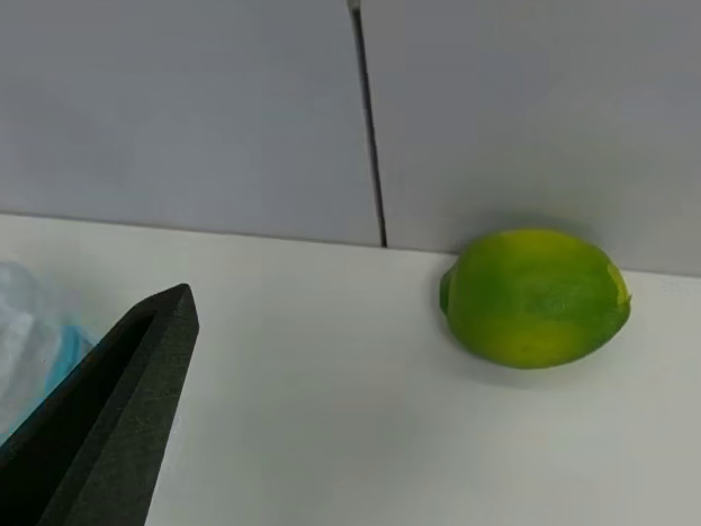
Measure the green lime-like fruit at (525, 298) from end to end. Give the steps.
Physical span ≈ 8.6 cm
Edges: (440, 298), (629, 298)
Span in pixels = 629 - 440 = 189 px
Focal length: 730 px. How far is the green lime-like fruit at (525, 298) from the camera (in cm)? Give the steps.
Depth = focal length * physical span / span in pixels = 730 * 8.6 / 189 = 33.2 cm
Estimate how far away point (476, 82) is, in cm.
27.4
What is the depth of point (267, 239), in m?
0.405
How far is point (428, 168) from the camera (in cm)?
32.6
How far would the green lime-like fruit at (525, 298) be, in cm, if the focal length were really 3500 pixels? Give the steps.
Depth = focal length * physical span / span in pixels = 3500 * 8.6 / 189 = 159.3 cm
